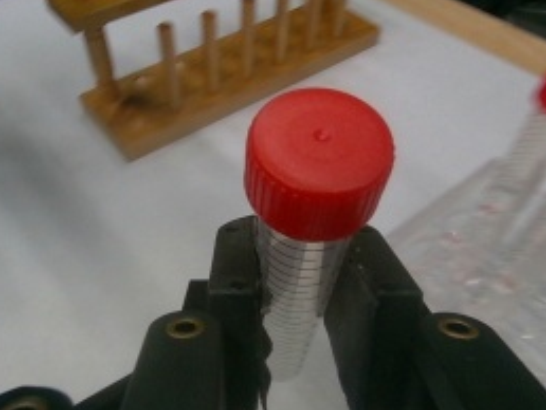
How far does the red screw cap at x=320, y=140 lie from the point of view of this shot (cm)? around 5.5 cm
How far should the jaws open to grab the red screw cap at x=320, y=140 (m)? around 0.017 m
